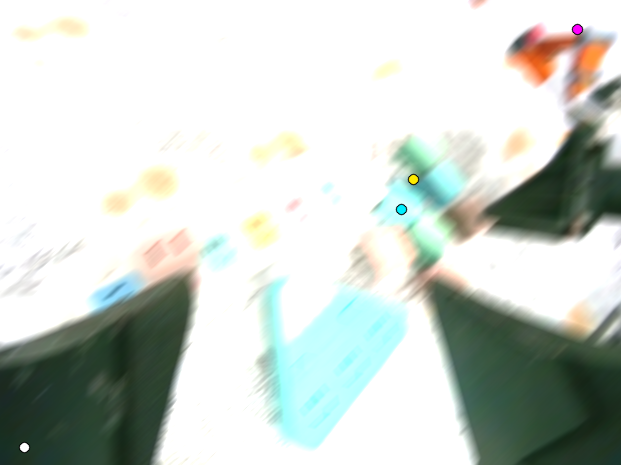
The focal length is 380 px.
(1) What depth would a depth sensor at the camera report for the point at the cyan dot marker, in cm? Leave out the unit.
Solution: 40.3
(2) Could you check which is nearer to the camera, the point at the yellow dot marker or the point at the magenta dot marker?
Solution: point at the yellow dot marker
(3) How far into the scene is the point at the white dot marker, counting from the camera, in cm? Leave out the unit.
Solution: 6.6
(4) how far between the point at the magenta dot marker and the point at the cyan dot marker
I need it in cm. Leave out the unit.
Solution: 49.6
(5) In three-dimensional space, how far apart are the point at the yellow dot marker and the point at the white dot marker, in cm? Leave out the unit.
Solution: 44.4
